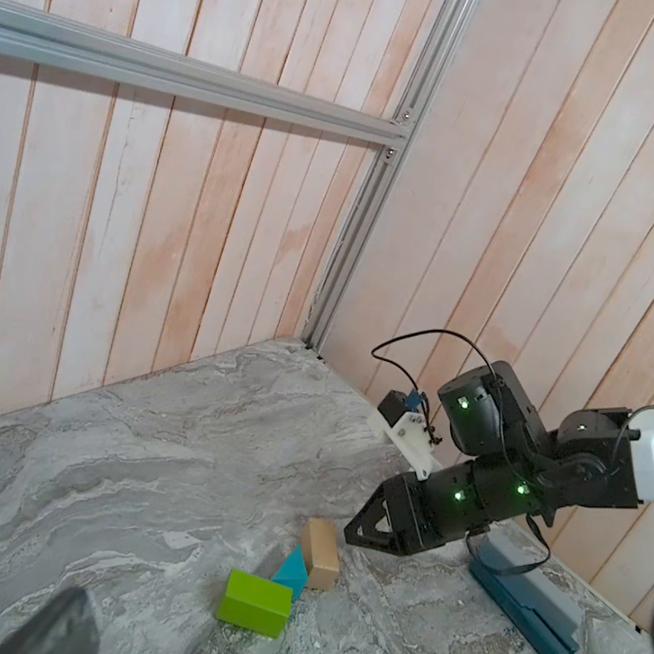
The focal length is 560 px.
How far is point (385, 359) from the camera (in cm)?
95.0
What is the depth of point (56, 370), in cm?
61.0
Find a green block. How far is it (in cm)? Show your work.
Pixel: (257, 604)
Edge pixels: (225, 593), (289, 616)
Size in pixels = √((289 - 225)² + (616 - 593)²) = 68 px
Real size ≈ 5.9 cm
Depth = focal length · real size / size in pixels = 560 · 5.9 / 68 = 48.6 cm
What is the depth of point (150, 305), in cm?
68.1
